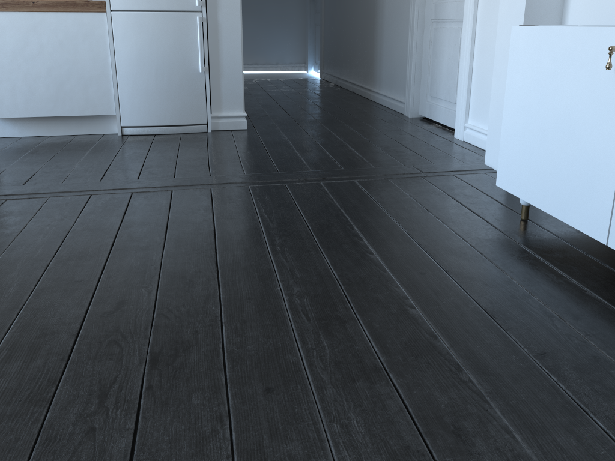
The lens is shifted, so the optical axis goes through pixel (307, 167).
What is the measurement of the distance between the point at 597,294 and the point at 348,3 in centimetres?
506

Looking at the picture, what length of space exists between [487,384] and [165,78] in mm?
2957

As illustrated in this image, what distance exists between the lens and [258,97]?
549 centimetres

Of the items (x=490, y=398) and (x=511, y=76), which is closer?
(x=490, y=398)

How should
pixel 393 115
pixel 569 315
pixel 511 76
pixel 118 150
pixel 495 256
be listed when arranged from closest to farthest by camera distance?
pixel 569 315, pixel 495 256, pixel 511 76, pixel 118 150, pixel 393 115

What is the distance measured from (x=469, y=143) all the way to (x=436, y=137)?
26 centimetres

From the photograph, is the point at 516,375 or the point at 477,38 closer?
the point at 516,375

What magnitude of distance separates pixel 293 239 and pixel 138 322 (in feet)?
2.16

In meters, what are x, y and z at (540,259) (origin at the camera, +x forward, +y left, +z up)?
(1.72, -0.75, -0.30)

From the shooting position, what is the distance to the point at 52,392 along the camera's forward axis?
3.58ft

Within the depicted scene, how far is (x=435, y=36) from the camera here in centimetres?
396

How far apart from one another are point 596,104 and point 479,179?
1.09 metres

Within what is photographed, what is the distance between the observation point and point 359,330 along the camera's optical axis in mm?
1314

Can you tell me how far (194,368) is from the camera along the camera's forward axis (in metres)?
1.16

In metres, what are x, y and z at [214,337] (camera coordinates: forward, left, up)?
(1.28, 0.22, -0.41)

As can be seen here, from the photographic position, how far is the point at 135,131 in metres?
3.60

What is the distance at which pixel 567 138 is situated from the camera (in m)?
1.67

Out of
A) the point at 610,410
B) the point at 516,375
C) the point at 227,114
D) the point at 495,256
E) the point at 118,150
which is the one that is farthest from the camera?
the point at 227,114

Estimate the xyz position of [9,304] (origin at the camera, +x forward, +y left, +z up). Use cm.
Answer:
(143, 81, -37)

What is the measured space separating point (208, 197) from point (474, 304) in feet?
4.16

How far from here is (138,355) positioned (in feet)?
3.98

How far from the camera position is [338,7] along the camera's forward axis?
21.1ft

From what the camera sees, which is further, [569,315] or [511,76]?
[511,76]
